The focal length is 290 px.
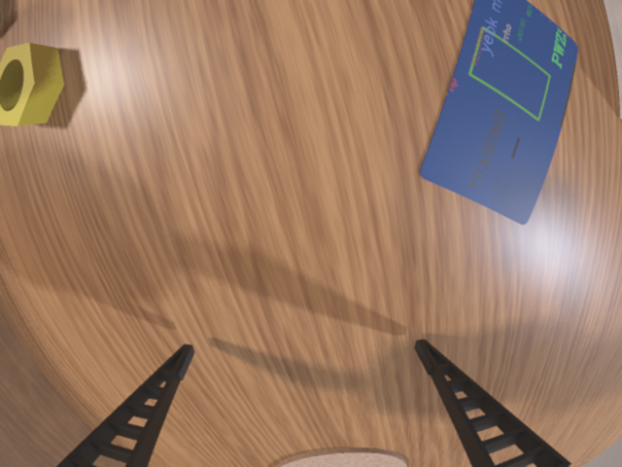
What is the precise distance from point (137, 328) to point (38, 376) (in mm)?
360

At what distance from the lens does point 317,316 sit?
110 millimetres

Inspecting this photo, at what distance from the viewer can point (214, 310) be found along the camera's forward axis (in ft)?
0.359

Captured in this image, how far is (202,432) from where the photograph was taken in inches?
5.60

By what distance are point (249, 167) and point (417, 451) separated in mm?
201

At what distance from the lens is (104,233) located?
98 mm

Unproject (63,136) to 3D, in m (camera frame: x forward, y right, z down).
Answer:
(0.084, -0.099, -0.039)

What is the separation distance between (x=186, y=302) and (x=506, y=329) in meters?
0.146

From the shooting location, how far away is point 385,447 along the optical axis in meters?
0.147

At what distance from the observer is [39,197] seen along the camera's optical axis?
0.303ft

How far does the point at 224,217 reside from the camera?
96mm

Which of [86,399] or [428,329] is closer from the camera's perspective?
[428,329]

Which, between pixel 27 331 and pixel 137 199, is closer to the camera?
pixel 137 199

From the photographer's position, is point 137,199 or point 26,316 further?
point 26,316

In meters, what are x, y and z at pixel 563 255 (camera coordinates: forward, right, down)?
(0.102, 0.118, 0.010)

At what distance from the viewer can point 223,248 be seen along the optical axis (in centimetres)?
10.0

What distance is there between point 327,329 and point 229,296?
0.040 m
